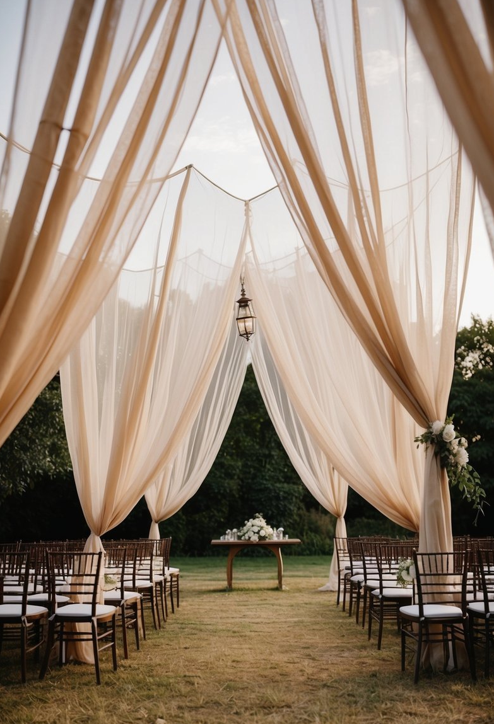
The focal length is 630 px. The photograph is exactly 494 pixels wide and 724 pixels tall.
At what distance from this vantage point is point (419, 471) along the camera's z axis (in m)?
5.57

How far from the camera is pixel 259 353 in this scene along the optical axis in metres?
8.34

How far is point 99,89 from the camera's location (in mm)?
3077

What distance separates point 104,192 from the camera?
3.29 m

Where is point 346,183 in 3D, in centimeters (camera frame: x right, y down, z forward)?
(61, -109, 385)

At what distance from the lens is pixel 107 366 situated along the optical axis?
5.65m

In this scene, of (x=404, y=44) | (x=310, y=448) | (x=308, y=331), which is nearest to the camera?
(x=404, y=44)

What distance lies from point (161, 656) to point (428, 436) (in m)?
3.09

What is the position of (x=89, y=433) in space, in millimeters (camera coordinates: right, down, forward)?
(-1375, 622, 5468)

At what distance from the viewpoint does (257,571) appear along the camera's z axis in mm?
13778

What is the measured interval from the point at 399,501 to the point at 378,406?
87 centimetres

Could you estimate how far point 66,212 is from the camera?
3031 millimetres

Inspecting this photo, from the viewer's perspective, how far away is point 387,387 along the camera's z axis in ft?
18.8

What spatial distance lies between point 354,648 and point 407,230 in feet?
12.6

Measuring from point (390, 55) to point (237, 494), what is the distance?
14517 millimetres

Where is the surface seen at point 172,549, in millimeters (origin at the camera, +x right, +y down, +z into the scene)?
(-1929, 4858, 16229)

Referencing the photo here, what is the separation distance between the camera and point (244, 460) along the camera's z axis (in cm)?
1773

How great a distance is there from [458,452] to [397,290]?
1395 millimetres

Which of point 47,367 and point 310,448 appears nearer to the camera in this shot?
point 47,367

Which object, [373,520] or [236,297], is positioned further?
[373,520]

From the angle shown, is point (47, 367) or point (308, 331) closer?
point (47, 367)

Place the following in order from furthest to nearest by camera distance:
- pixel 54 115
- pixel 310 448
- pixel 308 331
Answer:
pixel 310 448 > pixel 308 331 > pixel 54 115

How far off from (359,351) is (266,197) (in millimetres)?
2243
